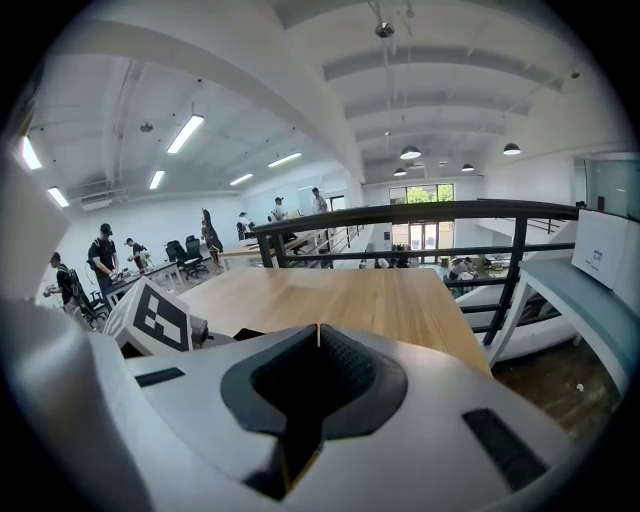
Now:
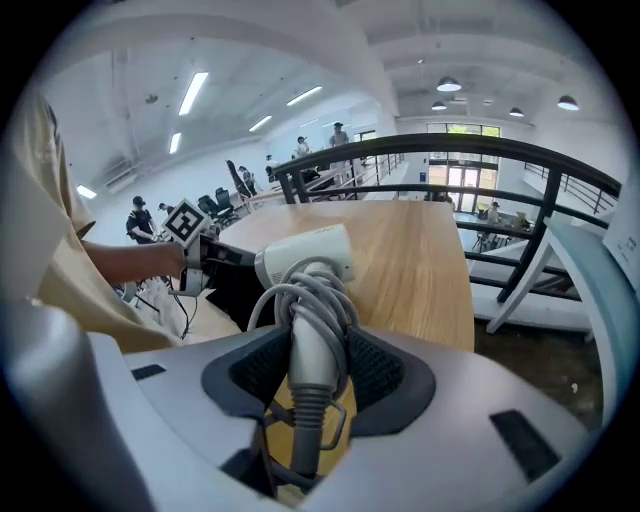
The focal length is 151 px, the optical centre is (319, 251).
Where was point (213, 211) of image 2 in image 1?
[180, 259]
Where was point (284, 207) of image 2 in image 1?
[262, 272]
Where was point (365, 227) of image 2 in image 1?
[361, 303]
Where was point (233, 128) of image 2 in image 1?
[215, 179]
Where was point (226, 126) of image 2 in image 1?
[209, 176]
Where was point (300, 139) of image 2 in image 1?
[277, 200]
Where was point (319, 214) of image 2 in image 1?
[303, 285]
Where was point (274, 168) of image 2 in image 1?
[249, 226]
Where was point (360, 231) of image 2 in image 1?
[357, 309]
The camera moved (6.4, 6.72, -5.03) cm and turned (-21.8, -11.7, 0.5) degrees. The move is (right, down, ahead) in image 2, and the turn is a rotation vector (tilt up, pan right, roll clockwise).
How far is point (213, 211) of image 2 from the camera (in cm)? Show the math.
Same point in image 1: (180, 259)
Lens distortion: too large to triangulate
Depth by eye ≈ 416.9 cm
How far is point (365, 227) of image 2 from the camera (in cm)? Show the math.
Same point in image 1: (361, 303)
Lens distortion: small
Without the rotation = (361, 303) rotated by (21.8, 11.7, -0.5) degrees = (394, 245)
Parallax in x = 394 - 365 = 29 px
Pixels from centre = 394 - 319 = 75 px
Depth = (focal length × move right - pixels from centre × move ahead) / parallax = (151 × 6.4 - 75 × (-5.03)) / 29 = (966.4 - (-377.25)) / 29 = 1343.65 / 29 = 46.3 cm
